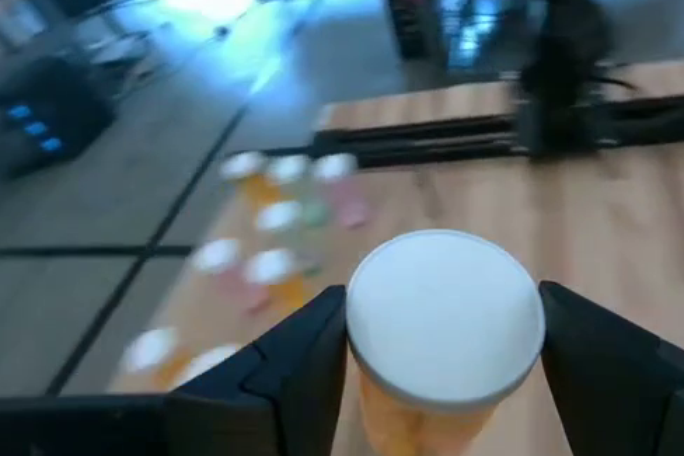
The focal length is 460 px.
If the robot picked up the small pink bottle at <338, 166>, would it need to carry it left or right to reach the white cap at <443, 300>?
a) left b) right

b)

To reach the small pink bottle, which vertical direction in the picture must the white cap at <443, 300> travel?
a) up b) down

a)

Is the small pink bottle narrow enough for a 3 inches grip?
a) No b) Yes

b)

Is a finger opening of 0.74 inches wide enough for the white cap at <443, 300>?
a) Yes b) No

b)

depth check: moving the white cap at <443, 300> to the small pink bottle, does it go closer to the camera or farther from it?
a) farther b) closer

a)

